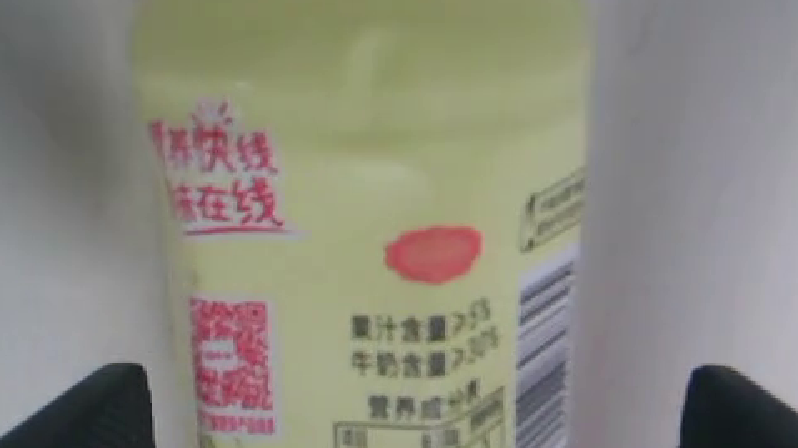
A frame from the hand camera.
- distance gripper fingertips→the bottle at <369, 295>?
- 3 centimetres
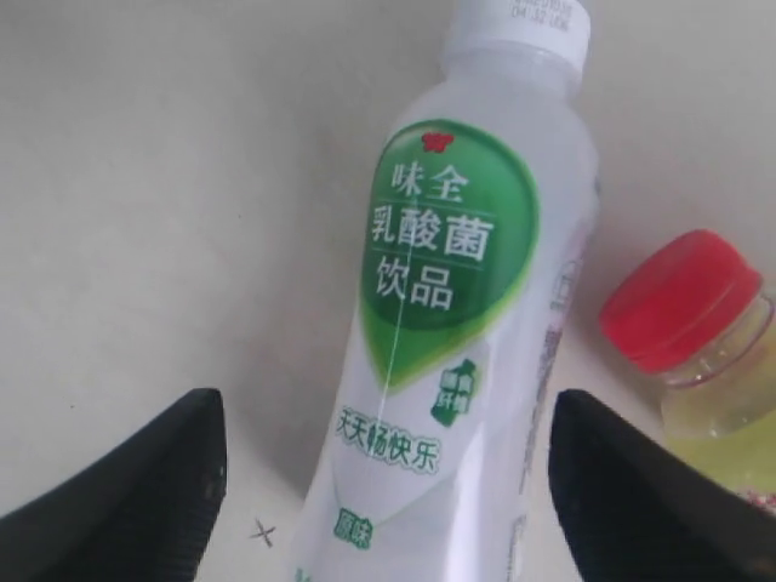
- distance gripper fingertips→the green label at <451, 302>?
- 4 centimetres
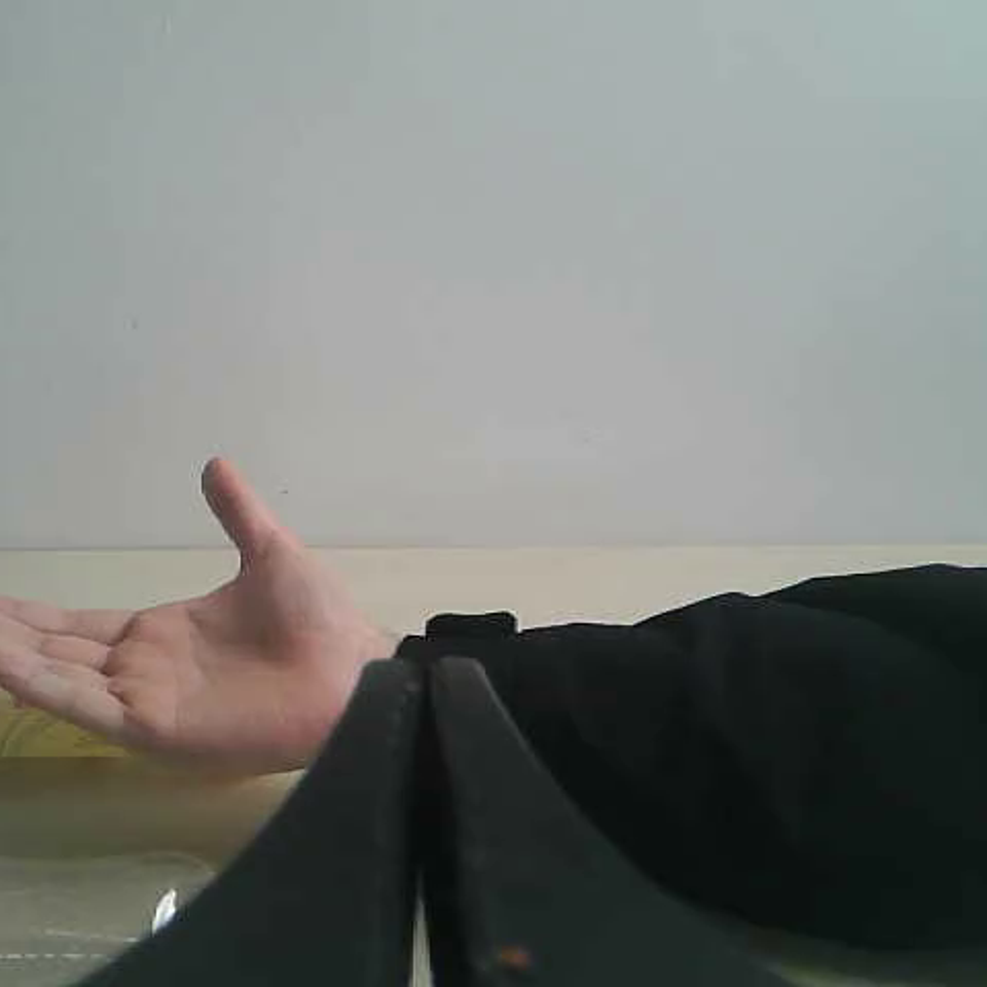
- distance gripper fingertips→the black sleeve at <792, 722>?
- 20 centimetres
